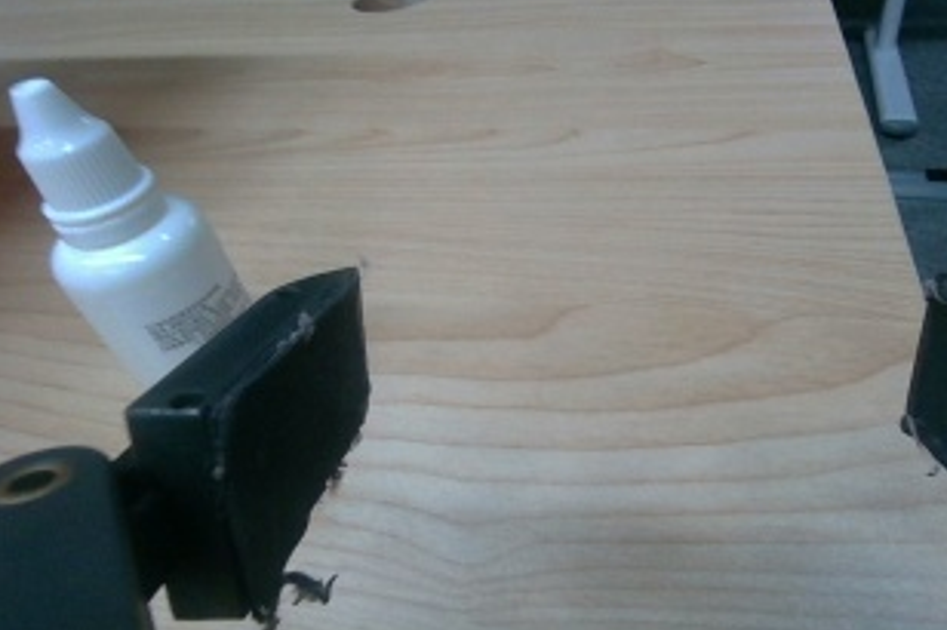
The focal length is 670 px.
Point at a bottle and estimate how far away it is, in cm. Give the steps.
Pixel: (127, 250)
Endpoints: (50, 260), (156, 176)
Apparent span = √((156 - 50)² + (260 - 176)²) = 135 px
Physical span ≈ 2.8 cm
Depth = focal length · physical span / apparent span = 670 · 2.8 / 135 = 13.9 cm
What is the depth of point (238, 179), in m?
0.256
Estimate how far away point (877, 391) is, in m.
0.156
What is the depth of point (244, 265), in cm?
21.4
